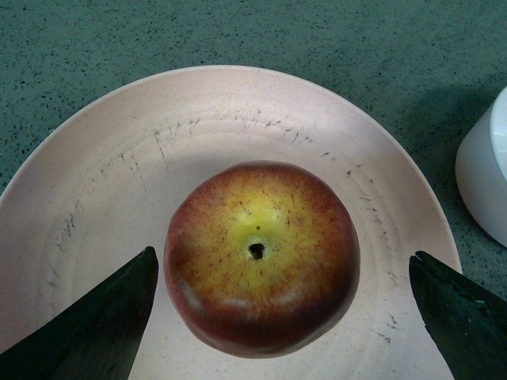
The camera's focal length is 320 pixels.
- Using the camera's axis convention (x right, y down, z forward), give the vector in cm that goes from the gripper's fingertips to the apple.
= (-0.6, -0.2, 0.0)
